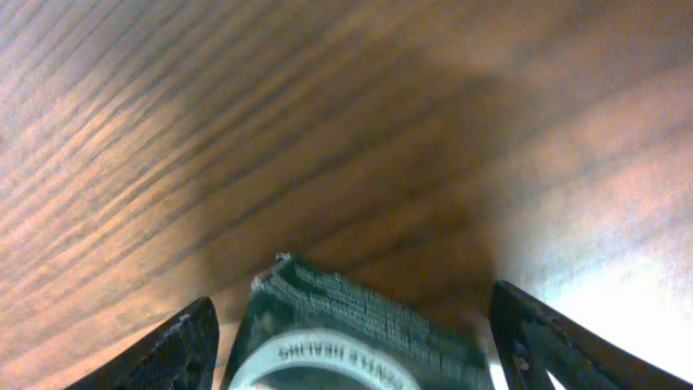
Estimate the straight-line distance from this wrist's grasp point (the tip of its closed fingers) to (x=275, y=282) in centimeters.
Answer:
2.1

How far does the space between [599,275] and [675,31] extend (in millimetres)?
62

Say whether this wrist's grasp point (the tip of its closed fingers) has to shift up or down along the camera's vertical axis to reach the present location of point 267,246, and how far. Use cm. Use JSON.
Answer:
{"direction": "up", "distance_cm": 1.8}

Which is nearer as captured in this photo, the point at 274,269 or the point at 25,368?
the point at 274,269

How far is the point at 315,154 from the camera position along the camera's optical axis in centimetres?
10.4

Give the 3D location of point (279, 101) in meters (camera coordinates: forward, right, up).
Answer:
(0.105, -0.019, 0.028)

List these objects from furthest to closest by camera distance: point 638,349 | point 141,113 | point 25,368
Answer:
point 25,368 → point 141,113 → point 638,349

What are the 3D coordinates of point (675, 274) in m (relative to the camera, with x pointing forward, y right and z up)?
(0.088, 0.084, -0.021)

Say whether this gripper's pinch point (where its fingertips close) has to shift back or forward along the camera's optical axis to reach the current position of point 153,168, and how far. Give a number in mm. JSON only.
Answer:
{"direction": "forward", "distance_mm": 22}

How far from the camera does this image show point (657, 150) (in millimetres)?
86

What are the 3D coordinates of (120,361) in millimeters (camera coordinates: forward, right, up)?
(63, -40, -30)

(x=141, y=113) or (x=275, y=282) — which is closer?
(x=275, y=282)

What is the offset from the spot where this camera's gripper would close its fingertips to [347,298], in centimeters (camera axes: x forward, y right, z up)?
(0.0, 0.1, 0.6)

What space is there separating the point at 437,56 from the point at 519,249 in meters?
0.057

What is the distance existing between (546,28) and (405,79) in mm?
37

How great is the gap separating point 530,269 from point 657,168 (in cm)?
3.9

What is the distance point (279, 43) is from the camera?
0.338 ft

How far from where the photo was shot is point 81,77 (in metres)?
0.119

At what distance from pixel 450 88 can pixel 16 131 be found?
0.152 m

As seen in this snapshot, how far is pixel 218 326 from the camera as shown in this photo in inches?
3.45

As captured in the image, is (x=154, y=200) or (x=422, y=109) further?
(x=154, y=200)

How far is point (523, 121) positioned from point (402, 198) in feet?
0.124

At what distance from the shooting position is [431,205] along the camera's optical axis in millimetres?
99

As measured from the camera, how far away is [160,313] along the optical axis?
0.402 feet

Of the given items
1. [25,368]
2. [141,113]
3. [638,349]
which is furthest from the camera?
[25,368]

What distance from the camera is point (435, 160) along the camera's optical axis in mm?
98

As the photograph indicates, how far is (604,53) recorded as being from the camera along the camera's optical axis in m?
0.086
